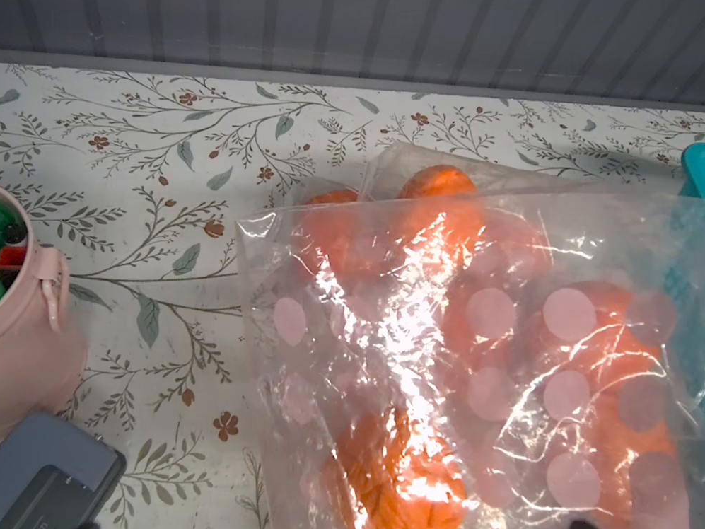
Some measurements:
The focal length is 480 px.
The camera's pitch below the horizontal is 54 deg.
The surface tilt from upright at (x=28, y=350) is 0 deg.
